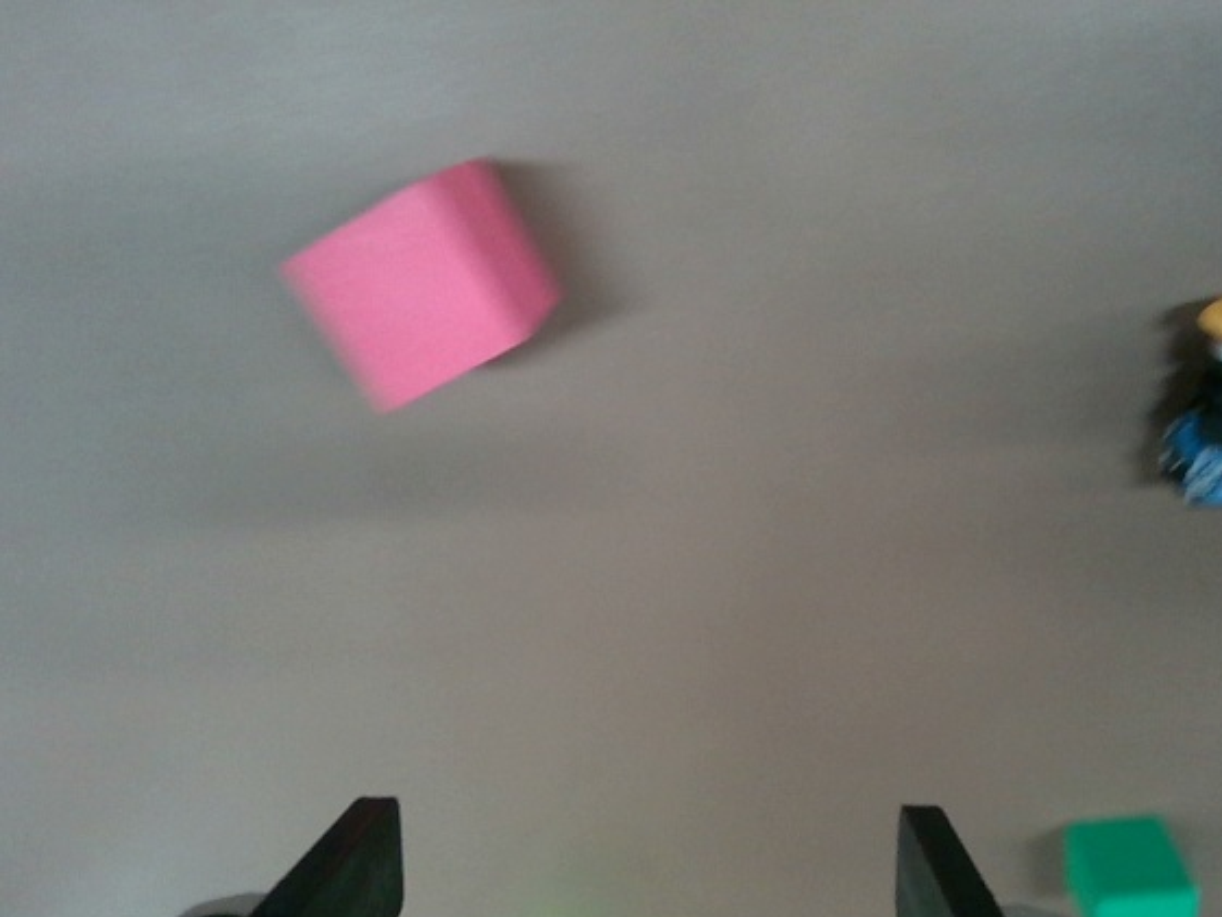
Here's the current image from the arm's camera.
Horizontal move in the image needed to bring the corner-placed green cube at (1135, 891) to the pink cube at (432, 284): left.
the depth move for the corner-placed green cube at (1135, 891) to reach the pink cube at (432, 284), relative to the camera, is closer
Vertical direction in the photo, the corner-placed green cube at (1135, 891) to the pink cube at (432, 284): up.
